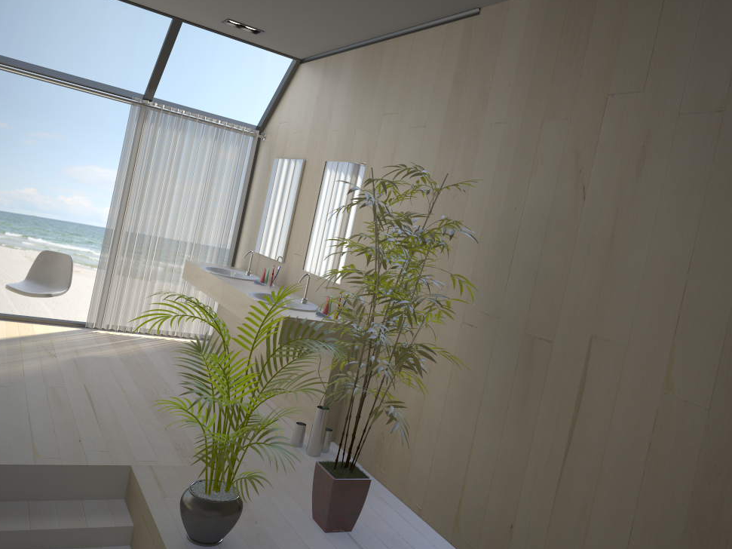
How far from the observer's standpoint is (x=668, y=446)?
2.39 metres

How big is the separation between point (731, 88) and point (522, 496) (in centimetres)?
183

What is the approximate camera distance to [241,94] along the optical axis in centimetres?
1591

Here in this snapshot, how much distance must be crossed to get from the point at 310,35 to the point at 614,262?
10.7 feet

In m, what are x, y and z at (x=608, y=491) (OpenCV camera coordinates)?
(0.92, 0.82, 2.58)

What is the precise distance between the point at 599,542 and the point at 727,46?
190 cm

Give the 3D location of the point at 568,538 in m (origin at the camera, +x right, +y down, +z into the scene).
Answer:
(0.80, 1.05, 2.71)

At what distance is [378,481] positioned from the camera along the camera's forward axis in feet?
12.7

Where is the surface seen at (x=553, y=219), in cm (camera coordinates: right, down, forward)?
(85, -25, 301)

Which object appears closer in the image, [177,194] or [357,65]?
[357,65]

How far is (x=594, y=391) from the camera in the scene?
106 inches

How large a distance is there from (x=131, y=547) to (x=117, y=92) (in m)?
4.06

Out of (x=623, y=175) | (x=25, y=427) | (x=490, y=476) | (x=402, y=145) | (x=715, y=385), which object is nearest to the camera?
(x=715, y=385)

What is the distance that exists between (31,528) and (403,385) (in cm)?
194

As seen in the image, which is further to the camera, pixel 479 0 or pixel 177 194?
pixel 177 194

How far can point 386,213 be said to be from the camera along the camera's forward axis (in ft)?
10.5

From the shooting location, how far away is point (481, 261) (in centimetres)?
339

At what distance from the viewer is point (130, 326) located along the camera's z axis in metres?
6.09

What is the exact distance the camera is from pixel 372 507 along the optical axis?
3.52 metres

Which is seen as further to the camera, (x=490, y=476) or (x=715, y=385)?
(x=490, y=476)

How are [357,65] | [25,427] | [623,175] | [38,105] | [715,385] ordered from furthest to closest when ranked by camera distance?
[38,105]
[357,65]
[25,427]
[623,175]
[715,385]

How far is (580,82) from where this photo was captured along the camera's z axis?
9.77 feet

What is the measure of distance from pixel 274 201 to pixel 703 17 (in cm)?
397
